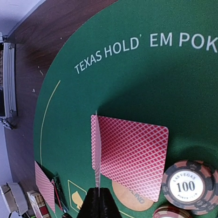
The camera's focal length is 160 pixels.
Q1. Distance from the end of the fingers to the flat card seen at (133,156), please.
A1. Roughly 2 inches.

